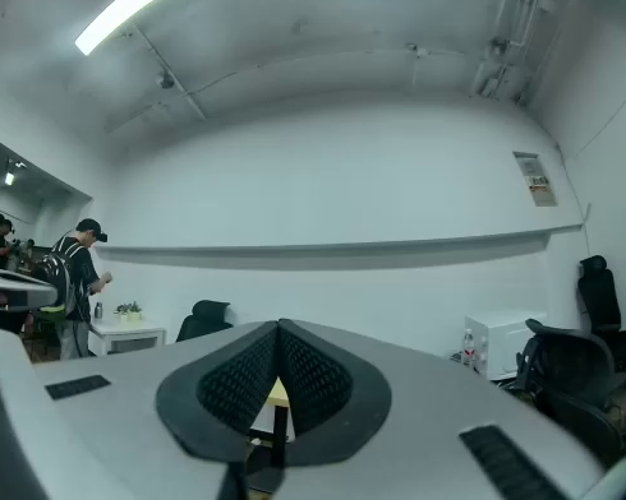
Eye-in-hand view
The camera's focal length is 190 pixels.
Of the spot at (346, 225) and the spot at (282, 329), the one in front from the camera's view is the spot at (282, 329).
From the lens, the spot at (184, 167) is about 1.64 m away.
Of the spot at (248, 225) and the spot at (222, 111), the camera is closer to the spot at (248, 225).
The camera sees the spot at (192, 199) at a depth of 1.51 m.
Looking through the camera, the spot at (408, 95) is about 1.59 m away.
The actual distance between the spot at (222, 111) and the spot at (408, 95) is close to 2.09 m.
